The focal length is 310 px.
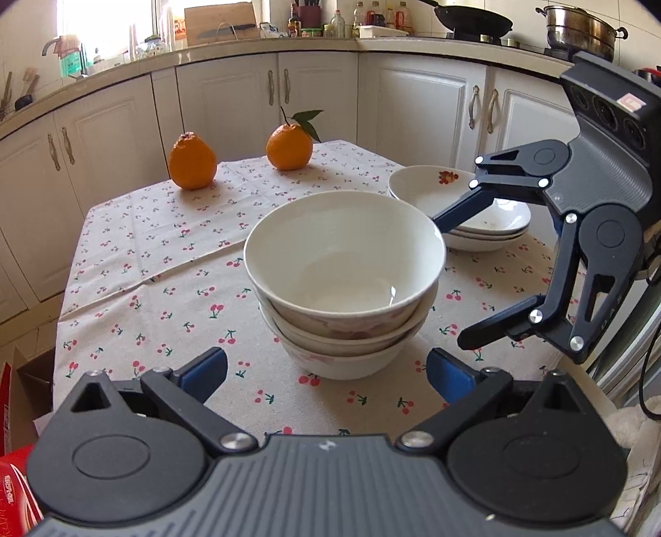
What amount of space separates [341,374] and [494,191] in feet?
0.549

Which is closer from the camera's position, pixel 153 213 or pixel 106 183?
pixel 153 213

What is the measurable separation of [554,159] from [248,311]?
26.4 centimetres

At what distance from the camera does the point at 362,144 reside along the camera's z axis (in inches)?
51.62

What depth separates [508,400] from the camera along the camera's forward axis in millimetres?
86

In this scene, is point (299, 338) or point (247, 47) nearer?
point (299, 338)

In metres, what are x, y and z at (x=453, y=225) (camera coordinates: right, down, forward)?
(0.099, -0.041, 0.225)

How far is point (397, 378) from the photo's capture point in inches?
7.91

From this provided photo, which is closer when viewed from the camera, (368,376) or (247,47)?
(368,376)

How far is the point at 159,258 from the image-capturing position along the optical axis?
309mm

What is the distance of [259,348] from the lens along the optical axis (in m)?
0.223

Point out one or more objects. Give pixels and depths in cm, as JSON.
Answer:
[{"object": "cherry-print tabletop", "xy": [165, 264], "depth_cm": 30.0}, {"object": "plates", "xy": [490, 219], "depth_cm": 35.2}]

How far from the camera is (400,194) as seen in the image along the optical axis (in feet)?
1.211

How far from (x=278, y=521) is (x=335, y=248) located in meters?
0.196

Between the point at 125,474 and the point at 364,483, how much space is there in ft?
0.142

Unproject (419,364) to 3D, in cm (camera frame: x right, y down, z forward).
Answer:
(6.7, 6.2, 20.9)

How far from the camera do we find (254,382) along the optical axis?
20.0cm

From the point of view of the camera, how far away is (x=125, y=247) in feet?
1.075
